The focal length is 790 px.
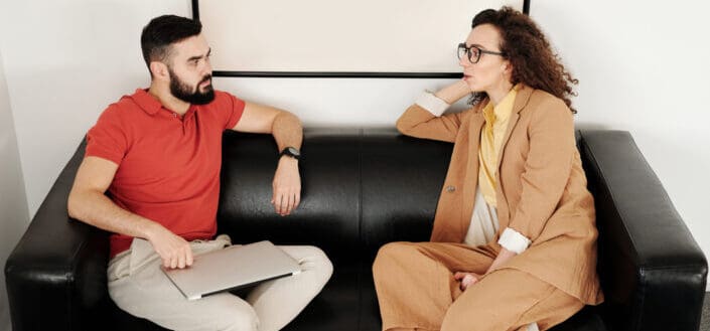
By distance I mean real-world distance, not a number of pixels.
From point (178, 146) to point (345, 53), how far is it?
0.69 m

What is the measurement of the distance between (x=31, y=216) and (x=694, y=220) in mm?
2445

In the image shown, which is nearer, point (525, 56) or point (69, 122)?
point (525, 56)

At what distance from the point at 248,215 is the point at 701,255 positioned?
4.29 feet

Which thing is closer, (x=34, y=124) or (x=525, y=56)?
(x=525, y=56)

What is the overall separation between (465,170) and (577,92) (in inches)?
22.7

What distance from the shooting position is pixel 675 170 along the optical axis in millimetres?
2816

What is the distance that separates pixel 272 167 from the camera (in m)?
2.49

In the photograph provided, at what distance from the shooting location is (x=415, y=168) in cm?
248

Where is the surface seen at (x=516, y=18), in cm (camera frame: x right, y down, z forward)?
(46, -42, 226)

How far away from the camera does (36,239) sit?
6.59 feet

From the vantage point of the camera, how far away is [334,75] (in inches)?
106

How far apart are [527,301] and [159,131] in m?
1.13

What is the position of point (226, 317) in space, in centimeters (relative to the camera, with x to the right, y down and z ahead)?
(-32, 38, 197)

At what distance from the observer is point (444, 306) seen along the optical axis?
2.11 meters

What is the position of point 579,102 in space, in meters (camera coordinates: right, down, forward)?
(0.78, -0.22, 2.72)

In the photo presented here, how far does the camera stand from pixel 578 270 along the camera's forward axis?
6.84ft

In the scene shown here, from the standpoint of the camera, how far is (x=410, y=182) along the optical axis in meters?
2.47

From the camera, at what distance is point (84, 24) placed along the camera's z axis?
8.59 feet

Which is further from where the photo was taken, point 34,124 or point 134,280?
point 34,124

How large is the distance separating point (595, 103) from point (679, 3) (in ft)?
1.37
